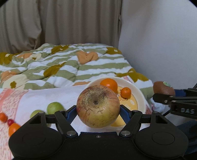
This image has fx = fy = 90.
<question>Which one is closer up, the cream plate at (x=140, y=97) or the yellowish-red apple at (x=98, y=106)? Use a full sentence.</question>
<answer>Between the cream plate at (x=140, y=97) and the yellowish-red apple at (x=98, y=106), the one more in the foreground is the yellowish-red apple.</answer>
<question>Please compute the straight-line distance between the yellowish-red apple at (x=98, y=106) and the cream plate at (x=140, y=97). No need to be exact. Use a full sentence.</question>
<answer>A string stretched from the yellowish-red apple at (x=98, y=106) to the cream plate at (x=140, y=97) would measure 22 centimeters.</answer>
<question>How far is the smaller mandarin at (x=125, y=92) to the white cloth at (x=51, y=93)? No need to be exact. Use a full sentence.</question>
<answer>The distance separating the smaller mandarin at (x=125, y=92) and the white cloth at (x=51, y=93) is roughly 26 centimeters.</answer>
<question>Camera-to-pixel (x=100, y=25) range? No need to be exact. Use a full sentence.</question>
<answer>By my estimate, pixel (x=100, y=25) is 116 centimeters from the camera.</answer>
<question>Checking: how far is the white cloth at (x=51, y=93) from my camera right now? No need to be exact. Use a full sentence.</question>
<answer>The white cloth at (x=51, y=93) appears at a camera distance of 31 centimeters.</answer>
